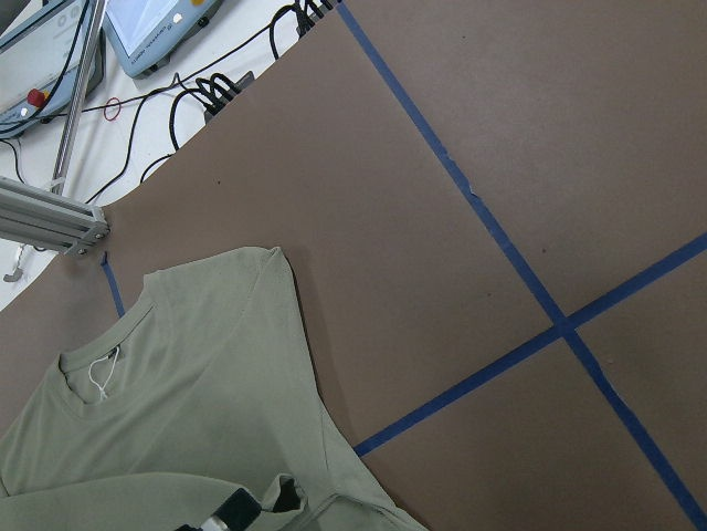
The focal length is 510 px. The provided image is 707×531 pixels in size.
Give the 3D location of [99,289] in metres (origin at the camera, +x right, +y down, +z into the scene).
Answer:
(-0.310, 0.031, 0.620)

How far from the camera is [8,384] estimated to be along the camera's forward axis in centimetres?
66.4

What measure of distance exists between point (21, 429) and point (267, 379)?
37.5 centimetres

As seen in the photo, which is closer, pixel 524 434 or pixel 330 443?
pixel 524 434

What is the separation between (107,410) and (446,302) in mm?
405

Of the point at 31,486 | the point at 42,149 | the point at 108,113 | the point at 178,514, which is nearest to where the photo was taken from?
the point at 178,514

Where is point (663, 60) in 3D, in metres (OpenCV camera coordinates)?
(0.237, -0.157, 0.391)

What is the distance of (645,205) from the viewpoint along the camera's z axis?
0.38 meters

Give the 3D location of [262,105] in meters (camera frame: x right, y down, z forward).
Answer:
(-0.102, -0.174, 0.563)

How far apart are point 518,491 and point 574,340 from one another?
119 millimetres

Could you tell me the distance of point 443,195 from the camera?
1.474 feet

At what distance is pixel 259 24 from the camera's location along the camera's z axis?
732mm

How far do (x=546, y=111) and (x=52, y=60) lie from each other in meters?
0.87

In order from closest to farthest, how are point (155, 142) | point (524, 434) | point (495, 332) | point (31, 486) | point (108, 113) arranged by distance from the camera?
point (524, 434) < point (495, 332) < point (31, 486) < point (155, 142) < point (108, 113)

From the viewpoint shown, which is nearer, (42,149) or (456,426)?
(456,426)

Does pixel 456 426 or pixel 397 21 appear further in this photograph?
pixel 397 21

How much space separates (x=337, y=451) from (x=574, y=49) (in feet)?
1.28

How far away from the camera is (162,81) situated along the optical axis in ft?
2.64

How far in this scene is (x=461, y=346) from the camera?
0.42m

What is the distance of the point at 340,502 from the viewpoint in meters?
0.42

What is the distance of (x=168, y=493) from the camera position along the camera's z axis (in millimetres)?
513

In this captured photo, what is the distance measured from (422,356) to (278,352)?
0.14 metres

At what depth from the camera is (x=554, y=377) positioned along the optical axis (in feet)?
1.25
